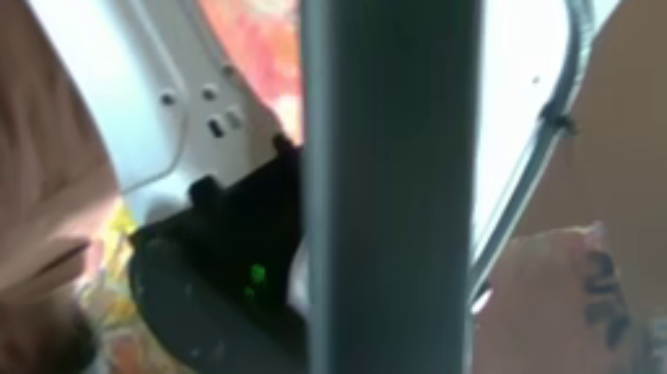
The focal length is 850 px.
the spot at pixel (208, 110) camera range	13.9 in
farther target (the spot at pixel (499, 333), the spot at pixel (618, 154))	The spot at pixel (499, 333)
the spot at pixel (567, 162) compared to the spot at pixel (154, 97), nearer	The spot at pixel (154, 97)
